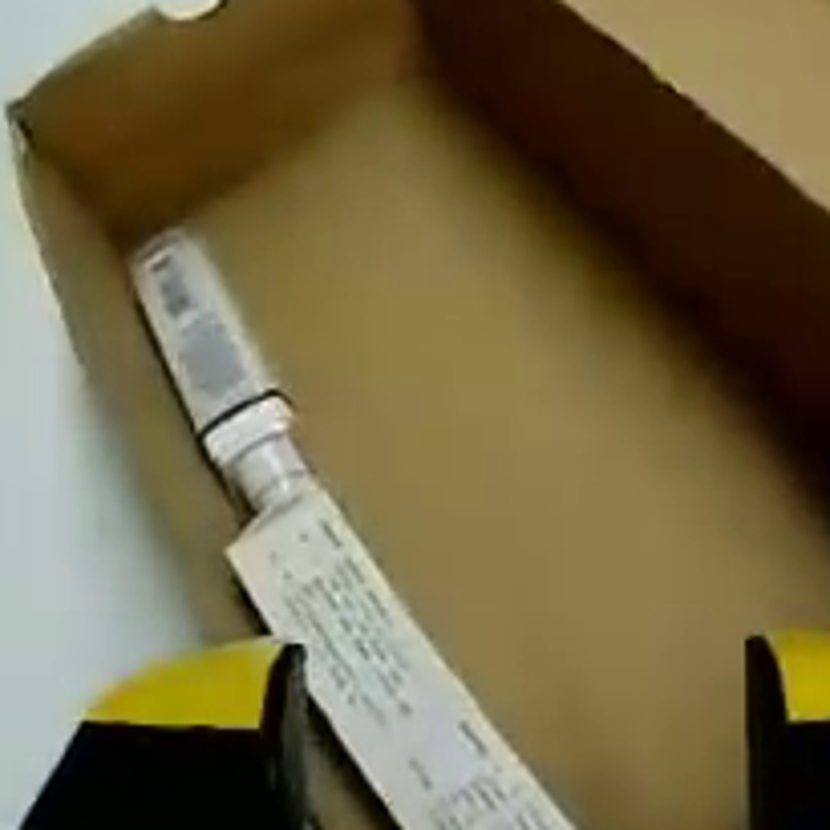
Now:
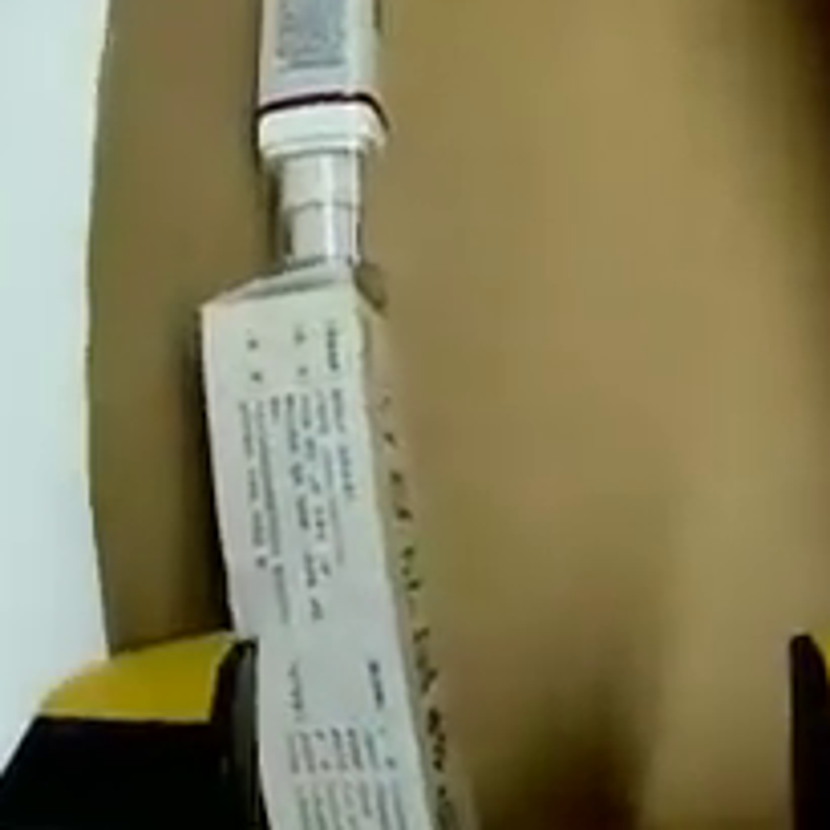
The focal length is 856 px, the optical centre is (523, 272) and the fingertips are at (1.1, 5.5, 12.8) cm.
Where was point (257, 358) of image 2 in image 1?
[281, 564]
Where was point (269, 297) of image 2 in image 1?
[271, 522]
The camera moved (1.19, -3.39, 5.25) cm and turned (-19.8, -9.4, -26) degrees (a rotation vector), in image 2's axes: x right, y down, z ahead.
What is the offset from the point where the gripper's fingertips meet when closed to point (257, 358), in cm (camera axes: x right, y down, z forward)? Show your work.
Same point in image 1: (281, 564)
Lens distortion: large, but it has little effect on this depth
Without the rotation = (281, 564) rotated by (19.8, 9.4, 26) degrees = (398, 168)
Disparity in y = 168 - 358 = -190 px
Pixels from centre = 168 - 272 = -104 px
Depth = (focal length * move down - pixels from centre * move ahead) / disparity = (856 * (-3.39) - (-104) * 5.25) / (-190) = (-2901.84 - (-546)) / (-190) = -2355.84 / (-190) = 12.4 cm
Right of the camera ≈ -4.0 cm
Down from the camera ≈ 1.3 cm
From the fingertips = (right, down, depth) - fingertips = (-4.0, 1.3, 12.4) - (1.1, 5.5, 12.8) = (-5.1, -4.2, -0.4) cm
Between the fingers? no
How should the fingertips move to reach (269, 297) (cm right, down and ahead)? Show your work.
Same point in image 1: (271, 522)
Lens distortion: large, but it has little effect on this depth
Without the rotation = (271, 522) rotated by (19.8, 9.4, 26) degrees = (404, 128)
Disparity in y = 128 - 297 = -169 px
Pixels from centre = 128 - 272 = -144 px
Depth = (focal length * move down - pixels from centre * move ahead) / disparity = (856 * (-3.39) - (-144) * 5.25) / (-169) = (-2901.84 - (-756)) / (-169) = -2145.84 / (-169) = 12.7 cm
Right of the camera = (x - centre x) * depth / focal length = (269 - 523) * 12.7 / 856 = -3.8 cm
Down from the camera = (y - centre y) * depth / focal length = (297 - 272) * 12.7 / 856 = 0.4 cm
From the fingertips = (right, down, depth) - fingertips = (-3.8, 0.4, 12.7) - (1.1, 5.5, 12.8) = (-4.9, -5.1, -0.1) cm
Between the fingers? no
